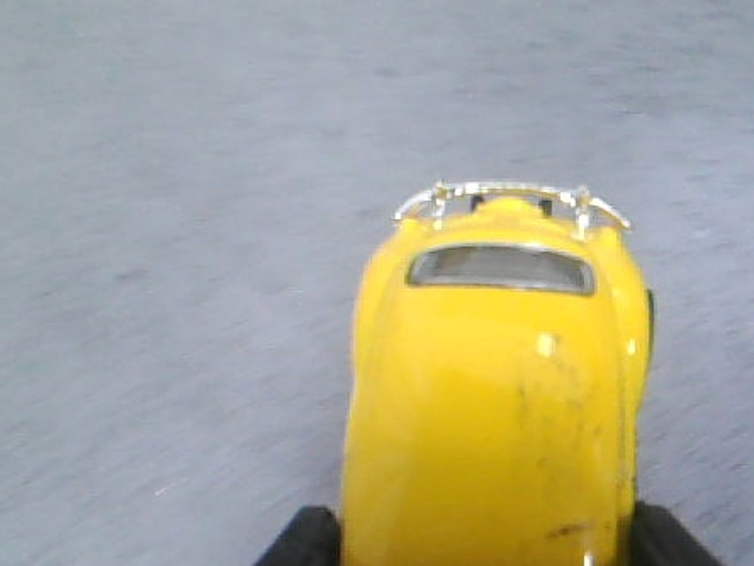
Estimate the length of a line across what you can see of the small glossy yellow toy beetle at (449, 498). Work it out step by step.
Actual size ≈ 3.9 cm
Opposite edges: (342, 496), (632, 502)
Size in the image = √((632 - 342)² + (502 - 496)²) = 290 px
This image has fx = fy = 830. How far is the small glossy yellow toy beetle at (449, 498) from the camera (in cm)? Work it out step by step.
Distance = focal length × actual size / size in the image = 830 × 3.9 / 290 = 11.2 cm
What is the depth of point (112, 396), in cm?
28.3
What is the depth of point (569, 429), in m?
0.11
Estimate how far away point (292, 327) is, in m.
0.28
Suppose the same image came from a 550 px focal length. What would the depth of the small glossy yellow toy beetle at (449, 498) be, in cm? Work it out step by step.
Distance = focal length × actual size / size in the image = 550 × 3.9 / 290 = 7.4 cm
